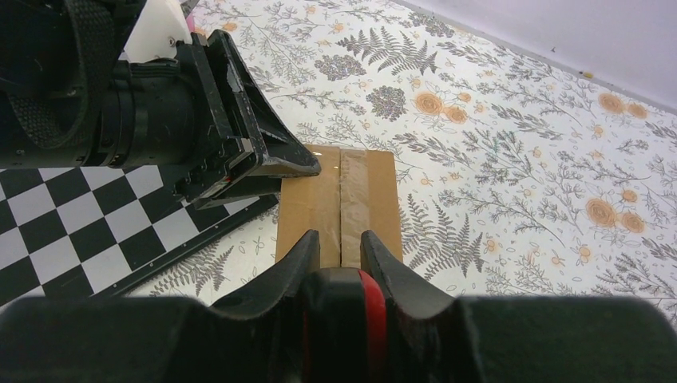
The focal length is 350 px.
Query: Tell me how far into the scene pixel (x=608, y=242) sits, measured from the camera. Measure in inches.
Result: 16.5 in
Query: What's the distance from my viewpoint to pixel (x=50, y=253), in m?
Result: 0.334 m
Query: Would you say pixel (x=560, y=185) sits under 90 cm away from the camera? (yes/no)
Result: yes
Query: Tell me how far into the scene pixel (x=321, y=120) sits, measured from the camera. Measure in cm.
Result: 46.0 cm
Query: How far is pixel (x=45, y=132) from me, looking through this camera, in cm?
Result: 14.4 cm
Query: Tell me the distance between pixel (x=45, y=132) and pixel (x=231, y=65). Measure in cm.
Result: 11.3 cm
